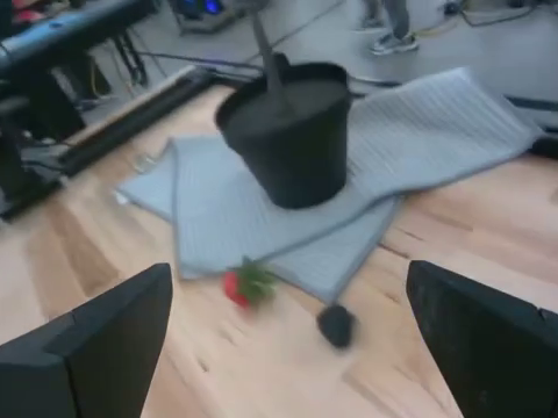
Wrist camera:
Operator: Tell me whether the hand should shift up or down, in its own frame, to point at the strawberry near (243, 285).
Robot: down
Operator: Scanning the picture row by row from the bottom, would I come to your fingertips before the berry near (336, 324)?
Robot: no
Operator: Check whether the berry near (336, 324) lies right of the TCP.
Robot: yes
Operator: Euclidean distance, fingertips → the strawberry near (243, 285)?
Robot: 0.176 m
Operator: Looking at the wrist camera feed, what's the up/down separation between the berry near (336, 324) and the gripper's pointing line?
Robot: down: 0.096 m
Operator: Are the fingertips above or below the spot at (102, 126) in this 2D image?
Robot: below
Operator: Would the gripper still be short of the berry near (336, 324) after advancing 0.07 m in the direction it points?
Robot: yes
